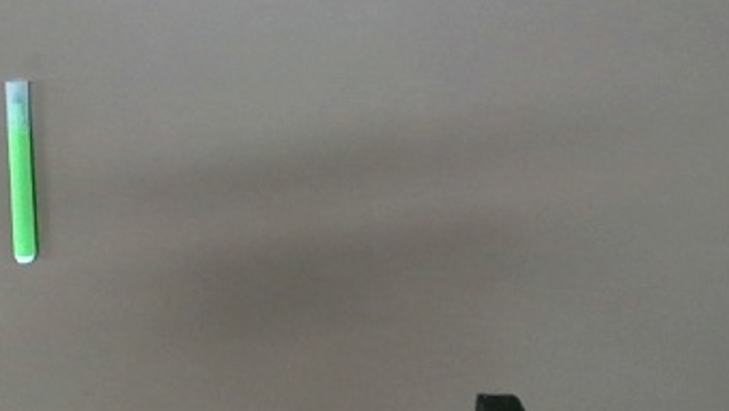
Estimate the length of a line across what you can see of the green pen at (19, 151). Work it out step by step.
True span ≈ 13.4 cm
Edge pixels: (16, 80), (26, 263)
Span in the image = √((26 - 16)² + (263 - 80)²) = 183 px
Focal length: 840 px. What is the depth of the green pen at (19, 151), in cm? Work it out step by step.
Distance from the camera = focal length × true span / span in the image = 840 × 13.4 / 183 = 61.5 cm
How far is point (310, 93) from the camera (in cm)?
57.8
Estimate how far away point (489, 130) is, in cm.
57.5
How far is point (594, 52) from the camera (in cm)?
56.2
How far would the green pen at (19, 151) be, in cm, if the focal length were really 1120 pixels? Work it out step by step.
Distance from the camera = focal length × true span / span in the image = 1120 × 13.4 / 183 = 82.0 cm
